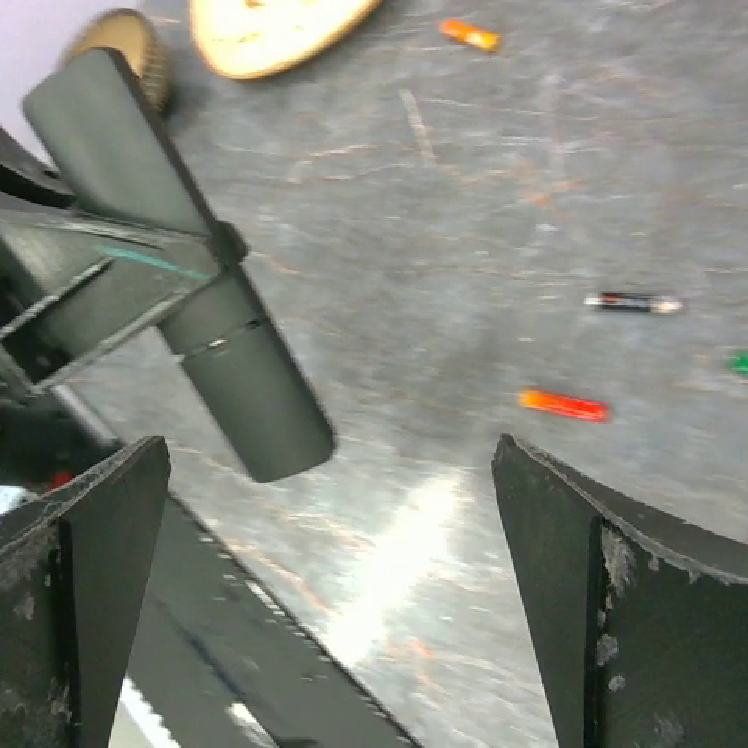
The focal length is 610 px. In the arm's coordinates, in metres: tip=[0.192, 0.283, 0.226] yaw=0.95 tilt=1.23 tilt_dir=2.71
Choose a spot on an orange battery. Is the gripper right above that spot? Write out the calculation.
Orange battery: pixel (452, 27)
Spot straight below the gripper: (516, 508)
Gap right in the image ~ -0.006 m
Gap up in the image ~ 0.320 m
Image right, in the arm's axes = (cos(yaw), sin(yaw)) = (cos(0.95), sin(0.95)) = (0.582, 0.813)
Image up, in the arm's axes = (-sin(yaw), cos(yaw)) = (-0.813, 0.582)
Move = gap right * image right + gap up * image up = -0.006 * (0.582, 0.813) + 0.320 * (-0.813, 0.582) = (-0.264, 0.181) m
New position = tip + move = (0.192, 0.283) + (-0.264, 0.181) = (-0.072, 0.464) m
Distance to move = sqrt((-0.264)**2 + 0.181**2) = 0.320 m
Lined up (within 0.02 m)? 0.320 >= 0.02, so no
